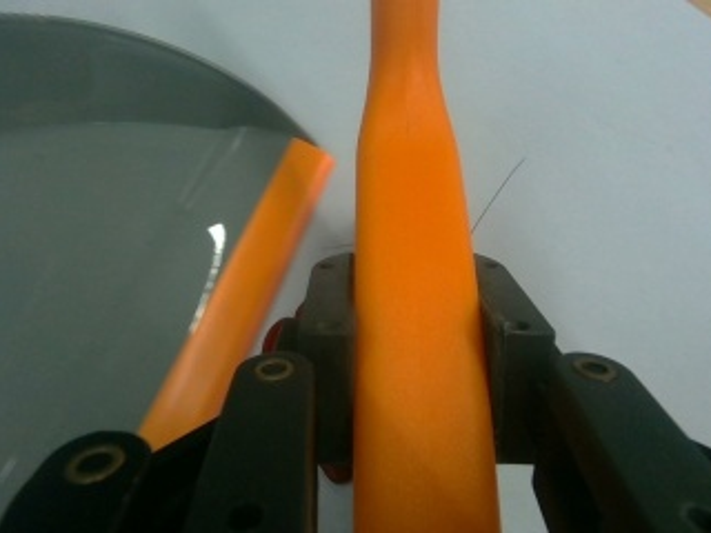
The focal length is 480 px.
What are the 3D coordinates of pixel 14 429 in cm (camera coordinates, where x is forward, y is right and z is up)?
(13.3, -9.4, -4.5)

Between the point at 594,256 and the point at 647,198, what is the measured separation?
0.039 meters

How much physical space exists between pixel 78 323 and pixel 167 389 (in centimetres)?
3.8

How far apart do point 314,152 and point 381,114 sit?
60 mm

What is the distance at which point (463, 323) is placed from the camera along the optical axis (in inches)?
3.34

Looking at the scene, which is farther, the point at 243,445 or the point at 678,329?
the point at 678,329

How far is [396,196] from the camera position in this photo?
0.330 ft

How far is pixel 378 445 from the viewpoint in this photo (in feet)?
0.246

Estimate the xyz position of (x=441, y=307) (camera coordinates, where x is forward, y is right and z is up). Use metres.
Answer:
(0.086, 0.015, -0.007)

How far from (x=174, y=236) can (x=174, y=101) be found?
0.196 ft

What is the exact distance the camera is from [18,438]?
0.432 feet

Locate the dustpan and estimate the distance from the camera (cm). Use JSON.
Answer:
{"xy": [47, 289], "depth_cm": 15.1}

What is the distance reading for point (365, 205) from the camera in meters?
0.102

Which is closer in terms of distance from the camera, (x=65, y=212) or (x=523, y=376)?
(x=523, y=376)

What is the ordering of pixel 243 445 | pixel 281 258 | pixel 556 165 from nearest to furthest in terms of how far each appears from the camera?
pixel 243 445 → pixel 281 258 → pixel 556 165

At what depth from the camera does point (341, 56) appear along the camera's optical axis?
8.09 inches

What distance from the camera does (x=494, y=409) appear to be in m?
0.079

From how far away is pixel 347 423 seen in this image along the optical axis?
80 millimetres
